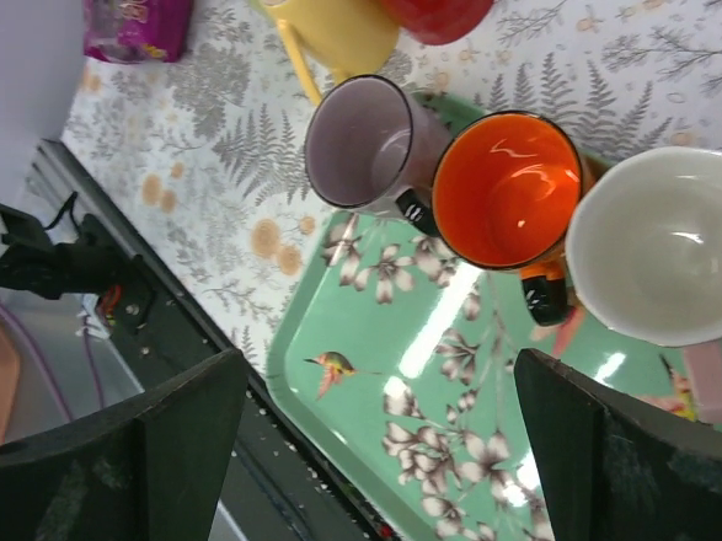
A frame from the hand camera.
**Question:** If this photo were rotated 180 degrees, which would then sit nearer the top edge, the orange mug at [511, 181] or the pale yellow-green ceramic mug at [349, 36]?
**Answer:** The orange mug

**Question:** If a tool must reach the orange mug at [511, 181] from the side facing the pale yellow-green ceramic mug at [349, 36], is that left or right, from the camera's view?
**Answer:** Left

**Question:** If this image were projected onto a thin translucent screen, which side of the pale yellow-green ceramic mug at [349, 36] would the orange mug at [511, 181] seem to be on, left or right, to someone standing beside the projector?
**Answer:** Right

